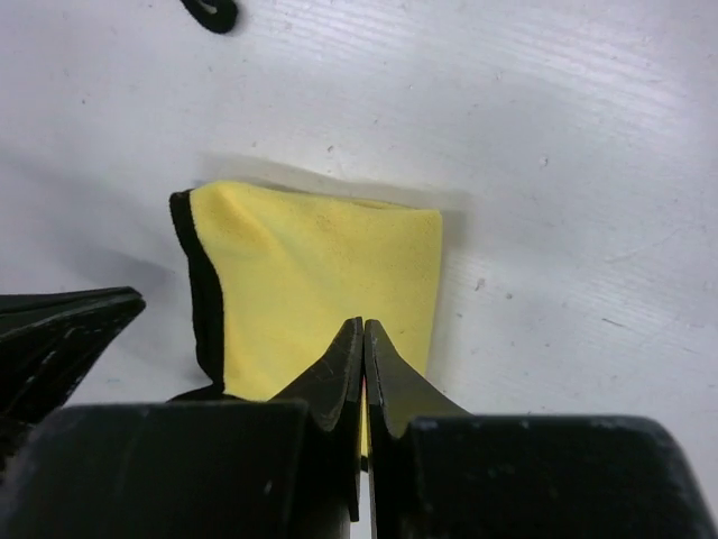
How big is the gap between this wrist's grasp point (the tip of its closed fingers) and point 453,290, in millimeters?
90

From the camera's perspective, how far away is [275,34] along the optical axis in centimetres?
21.1

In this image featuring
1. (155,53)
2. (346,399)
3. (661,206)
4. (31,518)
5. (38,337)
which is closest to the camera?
(31,518)

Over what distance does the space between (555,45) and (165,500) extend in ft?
0.666

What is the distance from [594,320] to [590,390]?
39 millimetres

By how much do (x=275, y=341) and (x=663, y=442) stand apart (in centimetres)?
24.4

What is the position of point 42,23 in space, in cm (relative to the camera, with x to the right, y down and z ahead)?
(-18.8, -14.6, 25.2)

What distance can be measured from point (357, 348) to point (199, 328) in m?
0.196

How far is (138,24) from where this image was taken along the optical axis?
0.763ft

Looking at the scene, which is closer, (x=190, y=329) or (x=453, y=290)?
(x=453, y=290)

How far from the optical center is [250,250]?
0.790 ft

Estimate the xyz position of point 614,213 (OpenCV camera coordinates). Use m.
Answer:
(0.107, -0.027, 0.190)

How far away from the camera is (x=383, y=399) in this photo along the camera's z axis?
0.082m

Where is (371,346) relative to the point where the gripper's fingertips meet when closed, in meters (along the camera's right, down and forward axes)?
(0.002, 0.001, -0.030)

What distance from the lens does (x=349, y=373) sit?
3.83 inches

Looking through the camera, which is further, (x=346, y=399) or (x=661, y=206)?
(x=661, y=206)

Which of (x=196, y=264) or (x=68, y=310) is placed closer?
(x=68, y=310)

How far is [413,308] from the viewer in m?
0.228

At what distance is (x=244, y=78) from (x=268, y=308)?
0.406ft

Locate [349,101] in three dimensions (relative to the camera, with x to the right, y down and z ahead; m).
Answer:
(-0.009, -0.084, 0.211)

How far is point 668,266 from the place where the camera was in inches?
7.50

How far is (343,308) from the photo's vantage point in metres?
0.239

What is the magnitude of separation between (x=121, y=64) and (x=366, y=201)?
6.31 inches

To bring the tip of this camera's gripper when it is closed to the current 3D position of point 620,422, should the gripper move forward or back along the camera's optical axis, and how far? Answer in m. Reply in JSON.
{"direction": "back", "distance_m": 0.116}

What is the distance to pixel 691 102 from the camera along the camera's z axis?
168 mm

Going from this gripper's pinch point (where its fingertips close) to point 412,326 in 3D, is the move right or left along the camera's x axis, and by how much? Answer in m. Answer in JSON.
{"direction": "right", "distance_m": 0.025}

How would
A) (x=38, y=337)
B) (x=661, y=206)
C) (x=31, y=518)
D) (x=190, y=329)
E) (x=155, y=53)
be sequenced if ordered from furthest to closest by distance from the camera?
(x=190, y=329) > (x=155, y=53) > (x=38, y=337) > (x=661, y=206) > (x=31, y=518)
